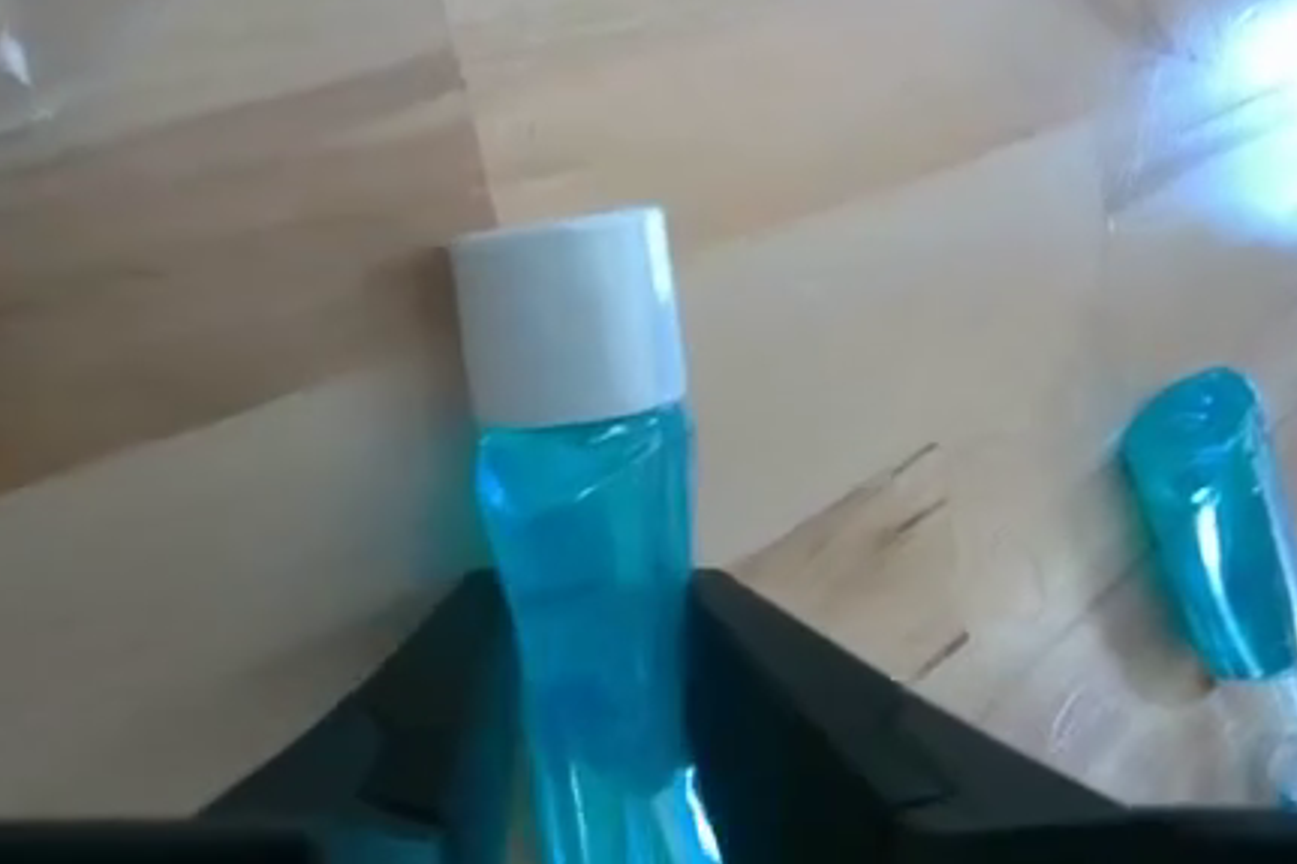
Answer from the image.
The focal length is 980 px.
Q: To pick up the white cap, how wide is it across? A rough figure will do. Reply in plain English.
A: The white cap: about 19 mm.
